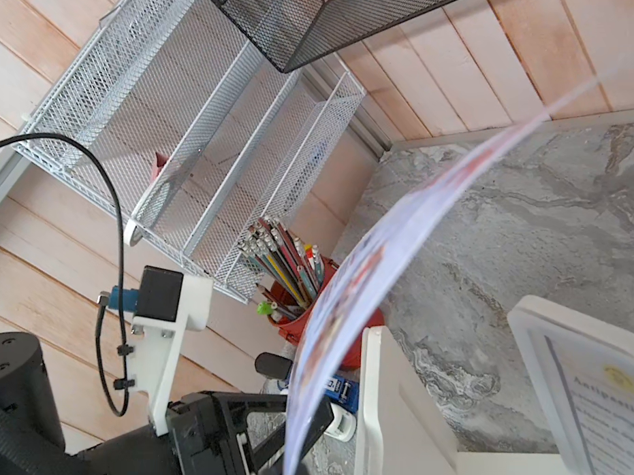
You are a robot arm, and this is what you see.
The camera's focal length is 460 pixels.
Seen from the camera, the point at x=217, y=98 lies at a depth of 551 mm.
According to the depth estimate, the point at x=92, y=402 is 611 mm from the camera.
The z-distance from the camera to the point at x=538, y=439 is 398 mm.
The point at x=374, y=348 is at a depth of 280 mm.
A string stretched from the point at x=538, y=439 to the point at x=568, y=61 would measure 378 mm.
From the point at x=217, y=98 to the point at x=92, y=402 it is 421 mm.
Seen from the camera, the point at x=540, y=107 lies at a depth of 597 mm.
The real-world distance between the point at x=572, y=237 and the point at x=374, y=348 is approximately 302 mm.
